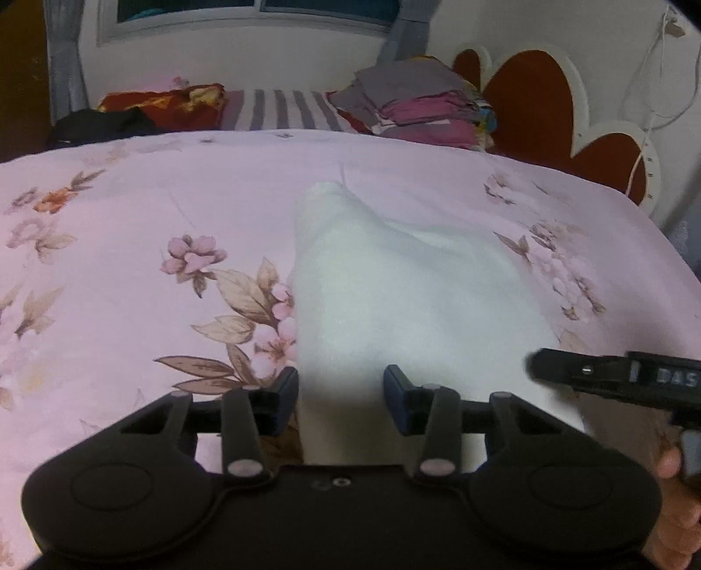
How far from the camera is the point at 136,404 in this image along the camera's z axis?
14.4cm

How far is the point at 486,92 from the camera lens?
124.4cm

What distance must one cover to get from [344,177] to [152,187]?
20.0 cm

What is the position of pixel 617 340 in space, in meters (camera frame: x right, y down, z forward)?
(0.299, 0.046, 0.258)

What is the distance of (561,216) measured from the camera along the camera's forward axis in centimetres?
40.4

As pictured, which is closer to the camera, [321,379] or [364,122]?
[321,379]

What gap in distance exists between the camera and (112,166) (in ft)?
0.930

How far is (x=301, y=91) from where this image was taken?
1466 mm

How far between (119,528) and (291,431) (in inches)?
4.97

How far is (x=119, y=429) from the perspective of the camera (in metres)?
0.065

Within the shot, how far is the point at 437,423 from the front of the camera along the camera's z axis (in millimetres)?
81

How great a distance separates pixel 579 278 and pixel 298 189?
33.5cm

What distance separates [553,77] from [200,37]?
1.637m

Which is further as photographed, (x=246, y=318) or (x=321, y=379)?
(x=246, y=318)

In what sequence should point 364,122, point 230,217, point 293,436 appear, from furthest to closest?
1. point 364,122
2. point 230,217
3. point 293,436

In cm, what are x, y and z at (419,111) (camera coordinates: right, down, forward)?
(29.3, -72.2, 109.1)

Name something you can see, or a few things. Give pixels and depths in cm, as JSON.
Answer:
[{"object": "headboard", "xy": [539, 101], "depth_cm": 96.7}, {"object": "small white garment", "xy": [394, 290], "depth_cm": 18.8}, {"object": "pink floral bedspread", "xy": [132, 228], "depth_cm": 22.8}, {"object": "striped pillow", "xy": [281, 110], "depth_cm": 121.1}, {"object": "dark cloth", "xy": [101, 125], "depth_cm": 68.0}, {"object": "red cloth", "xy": [162, 105], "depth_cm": 89.4}]

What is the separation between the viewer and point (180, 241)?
229 millimetres
